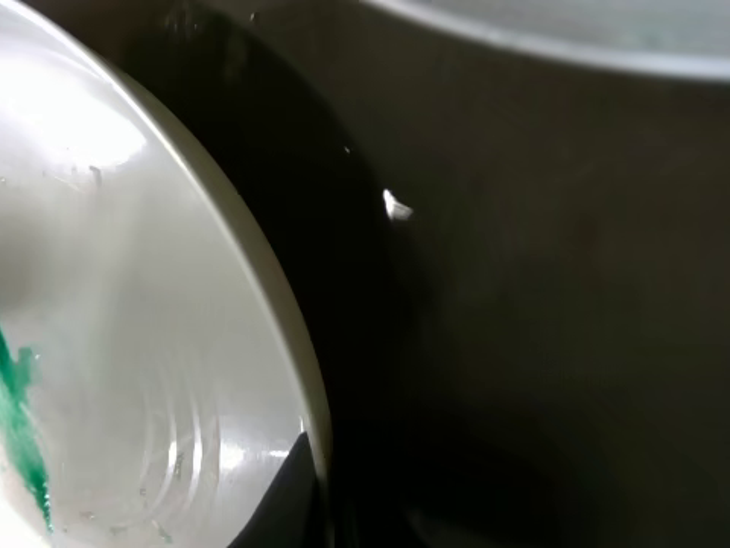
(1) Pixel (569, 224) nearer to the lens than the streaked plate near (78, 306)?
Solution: Yes
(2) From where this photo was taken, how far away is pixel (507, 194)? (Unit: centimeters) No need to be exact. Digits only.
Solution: 7
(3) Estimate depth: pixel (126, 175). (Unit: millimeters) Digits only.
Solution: 100
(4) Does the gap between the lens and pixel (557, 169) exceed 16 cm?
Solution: No
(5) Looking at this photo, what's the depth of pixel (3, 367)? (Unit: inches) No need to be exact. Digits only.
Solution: 5
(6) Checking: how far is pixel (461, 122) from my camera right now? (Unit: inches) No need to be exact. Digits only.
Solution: 3
